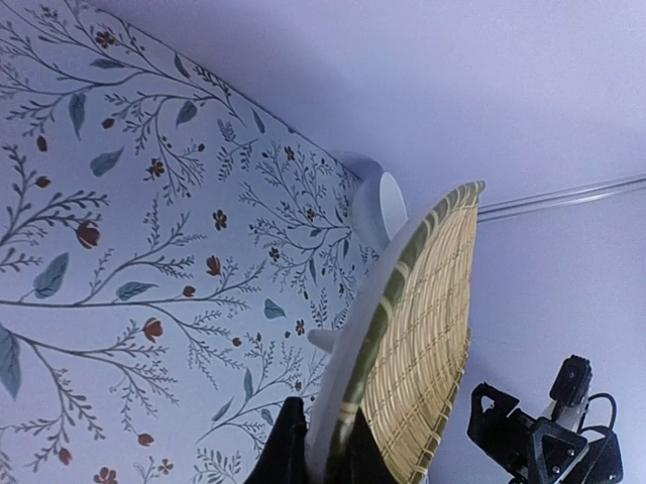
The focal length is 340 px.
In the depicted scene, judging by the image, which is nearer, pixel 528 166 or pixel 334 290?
pixel 334 290

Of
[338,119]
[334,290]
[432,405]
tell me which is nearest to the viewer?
[432,405]

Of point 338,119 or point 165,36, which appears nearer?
point 165,36

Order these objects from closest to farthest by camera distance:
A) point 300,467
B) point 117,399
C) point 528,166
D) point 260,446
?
point 300,467
point 117,399
point 260,446
point 528,166

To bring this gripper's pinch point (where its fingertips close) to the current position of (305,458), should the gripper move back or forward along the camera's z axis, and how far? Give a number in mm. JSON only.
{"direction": "back", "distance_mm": 29}

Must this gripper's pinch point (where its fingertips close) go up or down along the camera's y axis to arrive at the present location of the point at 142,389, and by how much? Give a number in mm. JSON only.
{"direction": "down", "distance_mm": 45}

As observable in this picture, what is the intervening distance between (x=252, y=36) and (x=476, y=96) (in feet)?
0.829

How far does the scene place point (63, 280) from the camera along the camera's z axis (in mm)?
156

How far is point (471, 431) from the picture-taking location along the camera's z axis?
0.303 meters

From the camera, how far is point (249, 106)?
33.6cm

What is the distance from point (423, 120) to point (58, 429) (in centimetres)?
45.5

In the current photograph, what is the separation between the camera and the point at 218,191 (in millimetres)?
280

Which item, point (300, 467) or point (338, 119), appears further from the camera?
point (338, 119)

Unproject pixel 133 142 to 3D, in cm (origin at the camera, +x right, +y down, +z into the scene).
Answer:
(-13.0, -6.6, 21.1)

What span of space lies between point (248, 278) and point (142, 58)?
20.7 centimetres

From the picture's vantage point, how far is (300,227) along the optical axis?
380 mm

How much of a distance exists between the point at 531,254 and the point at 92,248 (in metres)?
0.826

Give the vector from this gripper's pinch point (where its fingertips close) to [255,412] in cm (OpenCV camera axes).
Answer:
(-5.5, 9.9, 17.3)

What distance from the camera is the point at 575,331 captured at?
0.617 metres

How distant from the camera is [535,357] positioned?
2.155 feet

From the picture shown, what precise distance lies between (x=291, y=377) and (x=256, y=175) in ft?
0.659

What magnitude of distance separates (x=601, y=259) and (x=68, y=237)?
914mm

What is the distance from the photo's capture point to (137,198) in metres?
0.211

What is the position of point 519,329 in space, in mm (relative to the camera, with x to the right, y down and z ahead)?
(464, 214, 690)

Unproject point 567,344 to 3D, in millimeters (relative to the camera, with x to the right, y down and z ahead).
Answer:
(568, 245, 622)

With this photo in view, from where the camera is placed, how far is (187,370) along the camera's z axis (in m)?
0.219

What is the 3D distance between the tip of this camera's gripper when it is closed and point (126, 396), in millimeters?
152
